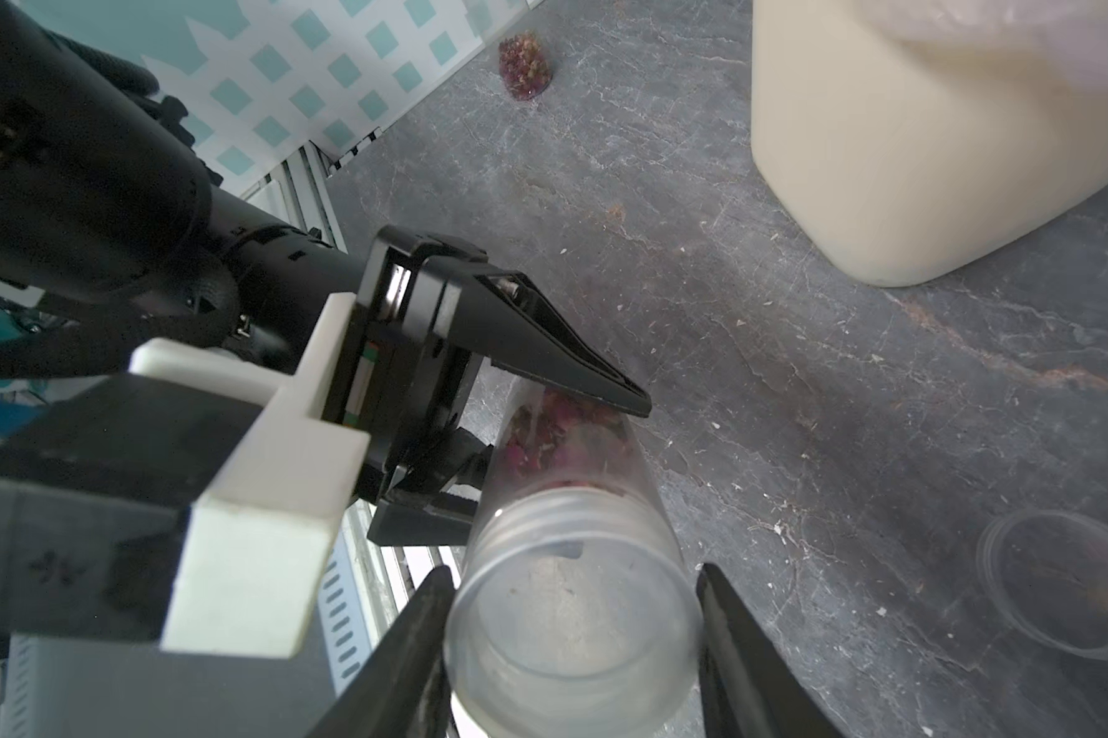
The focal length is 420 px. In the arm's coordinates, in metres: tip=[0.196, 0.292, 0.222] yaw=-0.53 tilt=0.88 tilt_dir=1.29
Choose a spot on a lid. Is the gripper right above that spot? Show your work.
Lid: pixel (573, 627)
Where the gripper would land: (580, 601)
Error right in the image ≈ 0.001 m
Error up in the image ≈ -0.004 m
Image right, in the arm's axes = (cos(yaw), sin(yaw)) = (cos(-0.53), sin(-0.53)) = (0.863, -0.506)
Image up, in the arm's axes = (-sin(yaw), cos(yaw)) = (0.506, 0.863)
Move = error right · image right + error up · image up = 0.001 · (0.863, -0.506) + (-0.004) · (0.506, 0.863) = (-0.001, -0.004) m
Target = tip + move = (0.196, 0.292) + (-0.001, -0.004) = (0.195, 0.288) m
Distance to move = √((-0.001)² + (-0.004)²) = 0.004 m
Lined up (within 0.02 m)? 0.004 < 0.02, so yes
